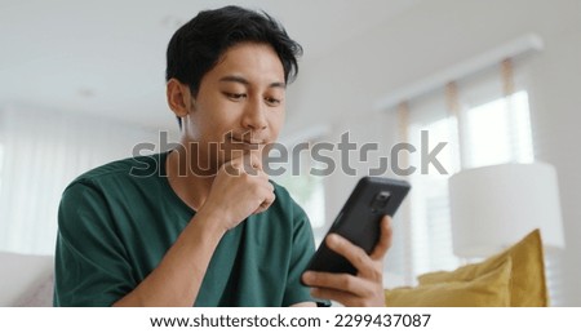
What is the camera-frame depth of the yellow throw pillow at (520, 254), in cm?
159.3
